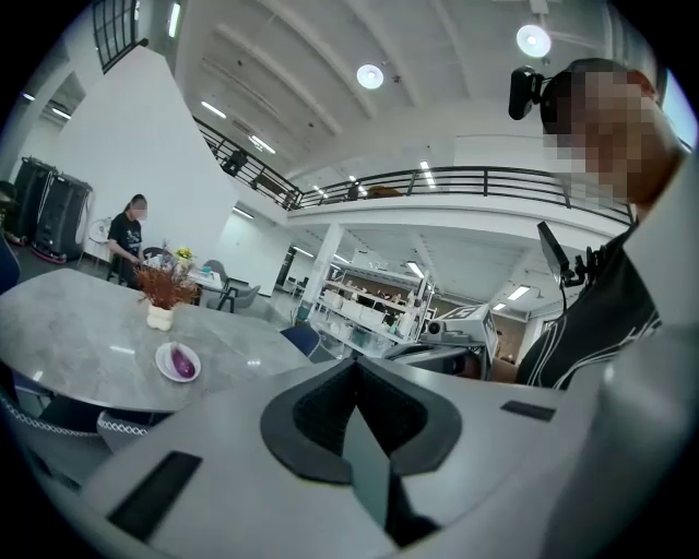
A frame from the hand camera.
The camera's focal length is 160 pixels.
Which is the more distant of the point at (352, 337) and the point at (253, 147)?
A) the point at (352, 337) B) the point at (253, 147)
B) the point at (253, 147)
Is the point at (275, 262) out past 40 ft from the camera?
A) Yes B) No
B) No
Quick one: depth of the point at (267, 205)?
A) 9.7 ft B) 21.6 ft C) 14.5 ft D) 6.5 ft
C) 14.5 ft
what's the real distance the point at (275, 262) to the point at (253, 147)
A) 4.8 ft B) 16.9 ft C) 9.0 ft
B) 16.9 ft
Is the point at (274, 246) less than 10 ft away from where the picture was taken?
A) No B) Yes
A) No
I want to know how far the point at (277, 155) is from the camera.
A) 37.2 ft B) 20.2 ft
B) 20.2 ft
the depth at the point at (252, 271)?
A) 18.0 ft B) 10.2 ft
A) 18.0 ft
